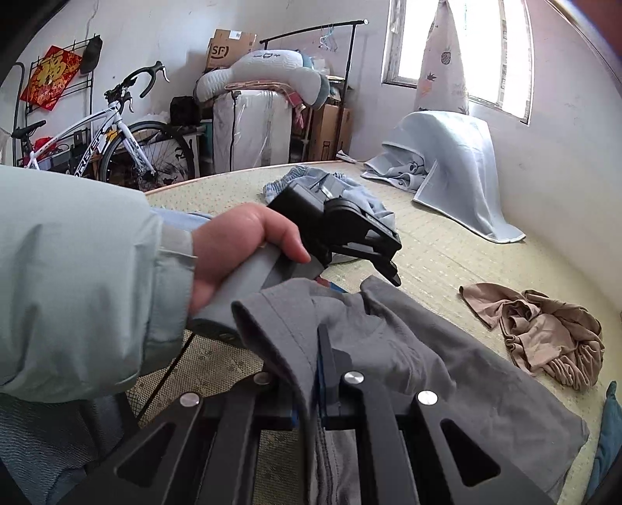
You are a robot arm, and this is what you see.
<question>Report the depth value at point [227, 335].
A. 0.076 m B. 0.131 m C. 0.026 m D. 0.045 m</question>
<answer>B</answer>
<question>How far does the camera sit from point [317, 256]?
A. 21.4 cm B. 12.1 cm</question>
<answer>A</answer>
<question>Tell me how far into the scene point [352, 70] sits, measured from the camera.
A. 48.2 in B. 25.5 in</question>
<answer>A</answer>
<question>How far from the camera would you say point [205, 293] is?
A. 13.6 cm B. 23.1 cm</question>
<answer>A</answer>
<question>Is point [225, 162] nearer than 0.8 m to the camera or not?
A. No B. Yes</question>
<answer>A</answer>
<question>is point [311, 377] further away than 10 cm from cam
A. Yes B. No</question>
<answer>B</answer>
